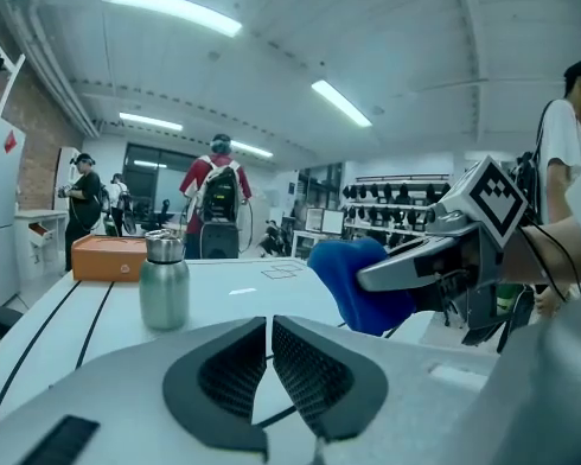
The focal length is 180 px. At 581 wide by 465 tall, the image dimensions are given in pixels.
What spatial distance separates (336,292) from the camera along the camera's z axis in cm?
19.6

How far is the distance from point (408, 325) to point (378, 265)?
0.27m

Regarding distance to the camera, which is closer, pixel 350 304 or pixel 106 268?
pixel 350 304

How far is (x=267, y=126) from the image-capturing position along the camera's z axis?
3476 mm

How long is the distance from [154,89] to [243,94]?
61.78 inches

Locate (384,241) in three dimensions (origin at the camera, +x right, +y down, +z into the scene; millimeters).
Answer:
(1765, 172, 3212)

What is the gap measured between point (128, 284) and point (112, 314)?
0.427 feet

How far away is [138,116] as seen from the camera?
223.7cm

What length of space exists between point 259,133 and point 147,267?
14.185 feet

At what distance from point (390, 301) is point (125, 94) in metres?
4.09

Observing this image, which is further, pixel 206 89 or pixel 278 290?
pixel 206 89

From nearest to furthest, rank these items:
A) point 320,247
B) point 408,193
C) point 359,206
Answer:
point 320,247
point 408,193
point 359,206

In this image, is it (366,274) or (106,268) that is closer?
(366,274)

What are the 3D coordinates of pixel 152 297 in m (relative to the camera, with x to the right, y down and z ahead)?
(-0.186, 0.091, 0.196)

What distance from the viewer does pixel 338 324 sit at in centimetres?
31.8

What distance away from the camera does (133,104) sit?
224.2 cm

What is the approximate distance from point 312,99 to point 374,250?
3.11 meters

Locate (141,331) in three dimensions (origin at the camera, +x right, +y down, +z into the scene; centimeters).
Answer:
(-20.7, 14.5, 18.7)

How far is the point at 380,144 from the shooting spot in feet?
11.73

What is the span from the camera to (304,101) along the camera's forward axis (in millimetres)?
2537

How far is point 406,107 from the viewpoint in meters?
2.21

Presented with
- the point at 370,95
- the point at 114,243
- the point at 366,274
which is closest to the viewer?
the point at 366,274

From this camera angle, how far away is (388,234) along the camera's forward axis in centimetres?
317.1
